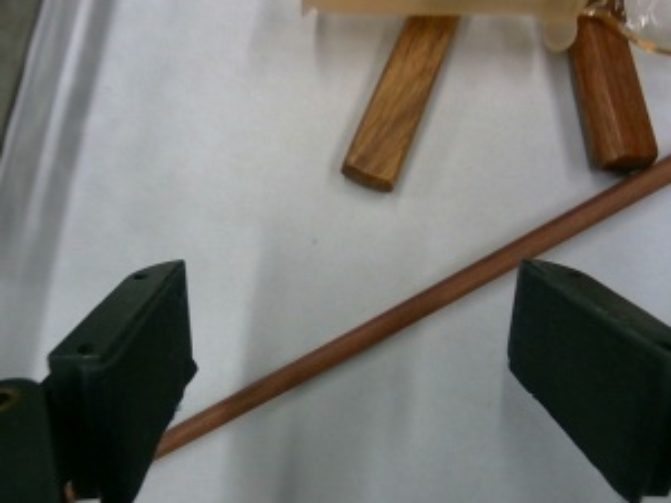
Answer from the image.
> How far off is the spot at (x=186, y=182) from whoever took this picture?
144 mm
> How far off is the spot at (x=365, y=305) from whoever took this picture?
138 mm
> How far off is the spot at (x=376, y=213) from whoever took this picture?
143 mm
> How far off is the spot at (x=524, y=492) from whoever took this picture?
130 mm
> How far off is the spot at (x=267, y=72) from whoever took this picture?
151 mm
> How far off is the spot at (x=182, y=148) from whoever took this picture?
146 mm
